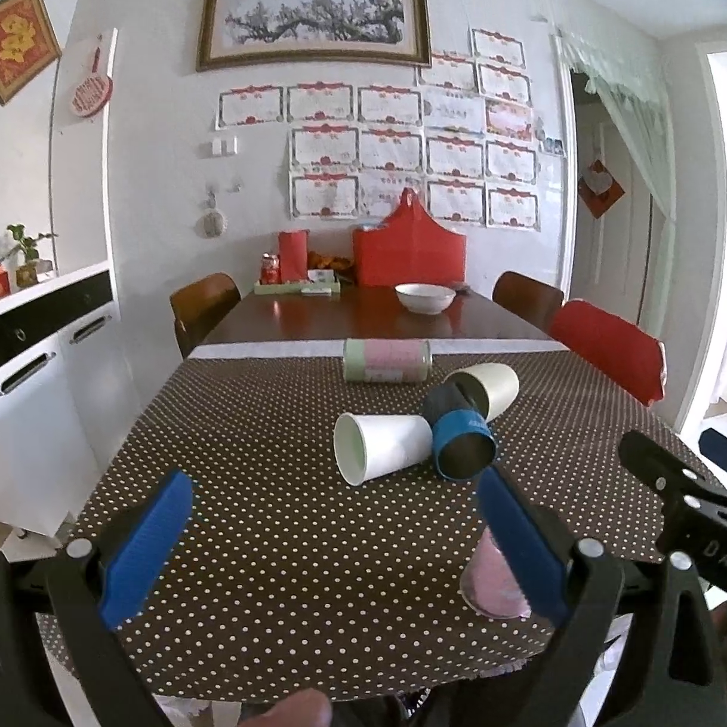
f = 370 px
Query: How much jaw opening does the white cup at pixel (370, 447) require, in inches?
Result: ~2.4in
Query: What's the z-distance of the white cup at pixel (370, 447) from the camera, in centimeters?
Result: ~33.9cm
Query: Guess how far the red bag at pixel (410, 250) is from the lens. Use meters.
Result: ~1.261m
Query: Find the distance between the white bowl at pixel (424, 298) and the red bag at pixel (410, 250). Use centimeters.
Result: ~40.2cm
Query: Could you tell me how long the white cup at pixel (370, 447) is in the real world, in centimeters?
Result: ~10.5cm
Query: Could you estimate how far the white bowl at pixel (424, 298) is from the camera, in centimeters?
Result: ~94.2cm
